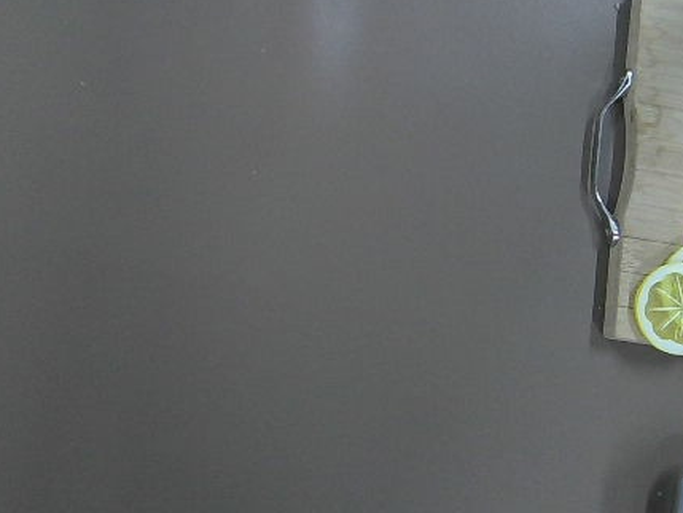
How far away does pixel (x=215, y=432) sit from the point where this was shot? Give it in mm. Around 442mm.
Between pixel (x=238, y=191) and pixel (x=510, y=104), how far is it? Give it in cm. Just about 18.6cm.
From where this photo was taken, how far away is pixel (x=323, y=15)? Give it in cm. Somewhere near 47.2cm.
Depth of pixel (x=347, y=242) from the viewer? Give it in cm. Around 46.1cm.
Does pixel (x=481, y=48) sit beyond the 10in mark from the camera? yes
